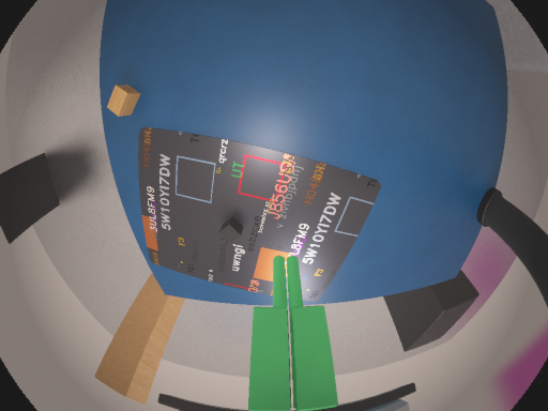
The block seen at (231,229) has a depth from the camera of 0.260 metres.
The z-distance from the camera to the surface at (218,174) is 0.249 metres.
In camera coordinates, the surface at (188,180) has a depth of 0.254 metres.
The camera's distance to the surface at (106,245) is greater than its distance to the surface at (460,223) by 1.157 metres.
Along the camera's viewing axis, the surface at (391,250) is 0.300 metres out.
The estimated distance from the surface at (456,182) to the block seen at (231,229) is 0.386 metres.
